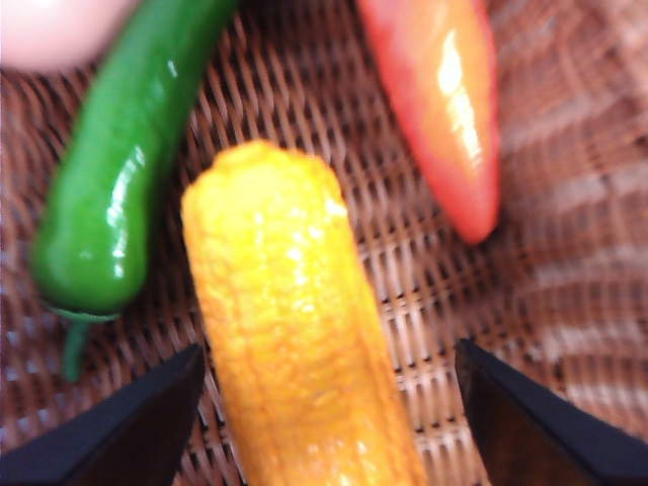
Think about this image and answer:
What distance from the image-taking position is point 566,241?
5.25 inches

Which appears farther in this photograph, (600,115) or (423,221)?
(423,221)

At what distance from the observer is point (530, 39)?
0.13 metres

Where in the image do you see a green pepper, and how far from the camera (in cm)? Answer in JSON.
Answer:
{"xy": [122, 182], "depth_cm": 13.0}

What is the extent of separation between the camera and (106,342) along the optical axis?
159 millimetres

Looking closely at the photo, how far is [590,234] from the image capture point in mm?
126

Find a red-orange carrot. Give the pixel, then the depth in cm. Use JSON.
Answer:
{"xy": [440, 101], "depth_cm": 13.4}

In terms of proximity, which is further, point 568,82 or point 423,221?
point 423,221

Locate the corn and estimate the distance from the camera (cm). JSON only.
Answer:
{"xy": [299, 334], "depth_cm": 11.0}

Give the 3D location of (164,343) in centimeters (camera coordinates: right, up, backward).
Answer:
(-5.7, -3.4, -15.7)

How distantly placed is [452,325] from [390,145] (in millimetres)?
66

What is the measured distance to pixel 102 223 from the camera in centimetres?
12.9

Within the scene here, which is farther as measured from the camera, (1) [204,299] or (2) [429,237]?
(2) [429,237]

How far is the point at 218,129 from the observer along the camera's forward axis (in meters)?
0.16

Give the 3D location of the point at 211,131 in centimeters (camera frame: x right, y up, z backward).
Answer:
(-4.2, 3.9, -16.1)

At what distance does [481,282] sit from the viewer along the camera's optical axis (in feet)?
0.52

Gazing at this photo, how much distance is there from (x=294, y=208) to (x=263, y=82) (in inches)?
2.80

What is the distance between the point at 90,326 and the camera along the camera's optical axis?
14.4 cm

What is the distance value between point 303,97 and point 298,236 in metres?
0.07

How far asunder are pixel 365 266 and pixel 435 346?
0.119 ft
